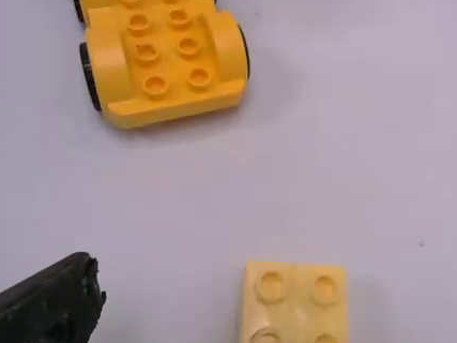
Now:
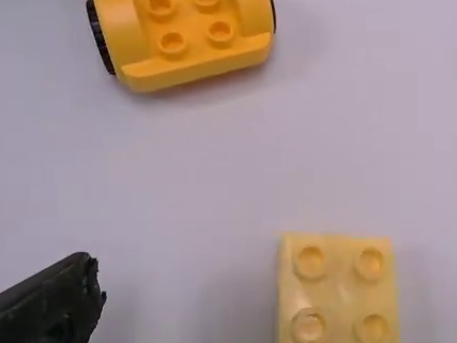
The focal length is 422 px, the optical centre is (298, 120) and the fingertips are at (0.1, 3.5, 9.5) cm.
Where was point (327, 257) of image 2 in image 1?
[285, 281]
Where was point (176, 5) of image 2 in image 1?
[160, 52]
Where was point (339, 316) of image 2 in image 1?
[294, 336]
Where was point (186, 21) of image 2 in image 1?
[169, 67]
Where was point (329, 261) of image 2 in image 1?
[287, 285]
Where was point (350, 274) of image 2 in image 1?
[305, 298]
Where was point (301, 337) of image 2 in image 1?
out of view
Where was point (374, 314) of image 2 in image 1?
[325, 334]
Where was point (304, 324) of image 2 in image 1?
[262, 342]
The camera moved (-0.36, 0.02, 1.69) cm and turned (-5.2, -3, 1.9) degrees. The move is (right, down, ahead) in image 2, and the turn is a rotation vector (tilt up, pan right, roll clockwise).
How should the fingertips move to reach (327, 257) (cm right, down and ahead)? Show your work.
Same point in image 1: (285, 281)
Lens distortion: small, but the point shifts too little to triangulate reliably
Depth ≈ 11.4 cm
Right of the camera = (x − centre x) × depth ÷ focal length = (327 − 298) × 11.4 ÷ 422 = 0.8 cm
Down from the camera = (y − centre y) × depth ÷ focal length = (257 − 120) × 11.4 ÷ 422 = 3.7 cm
Offset = (right, down, depth) − fingertips = (0.8, 3.7, 11.4) − (0.1, 3.5, 9.5) = (0.7, 0.2, 1.9) cm
Between the fingers? no
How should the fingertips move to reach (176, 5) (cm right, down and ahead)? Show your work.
Same point in image 1: (160, 52)
Lens distortion: small
Corrected for the turn = (160, 52) rotated by (5.2, 3, -1.9) degrees = (179, 18)
Parallax in y = 18 − 5 = 13 px
Pixels from centre = 18 − 120 = -102 px
Depth = (focal length × move down − pixels from centre × move ahead) ÷ parallax = (422 × 0.02 − (-102) × 1.69) ÷ 13 = (8.44 − (-172.38)) ÷ 13 = 180.82 ÷ 13 = 13.9 cm
Right of the camera = (x − centre x) × depth ÷ focal length = (176 − 298) × 13.9 ÷ 422 = -4.0 cm
Down from the camera = (y − centre y) × depth ÷ focal length = (5 − 120) × 13.9 ÷ 422 = -3.8 cm
Offset = (right, down, depth) − fingertips = (-4.0, -3.8, 13.9) − (0.1, 3.5, 9.5) = (-4.1, -7.3, 4.4) cm
Between the fingers? no
